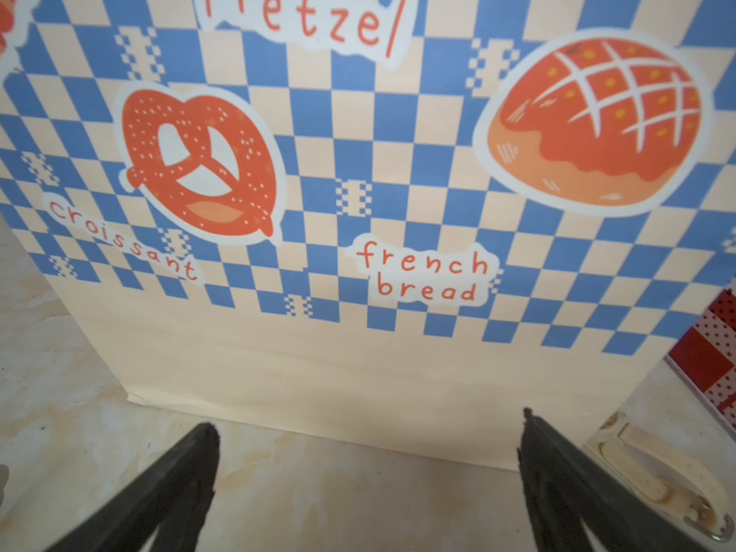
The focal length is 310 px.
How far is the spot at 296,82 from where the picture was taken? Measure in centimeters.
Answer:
Maybe 8.4 cm.
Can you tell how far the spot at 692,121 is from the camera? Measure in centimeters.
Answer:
About 7.3 cm.
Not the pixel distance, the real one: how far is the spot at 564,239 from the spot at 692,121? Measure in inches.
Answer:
I get 1.5 in.
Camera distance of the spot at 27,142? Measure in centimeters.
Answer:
The camera is 10.9 cm from the spot at 27,142.
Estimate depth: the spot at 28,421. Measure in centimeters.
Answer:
Estimated at 20.0 cm.
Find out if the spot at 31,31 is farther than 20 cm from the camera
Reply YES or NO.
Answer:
NO
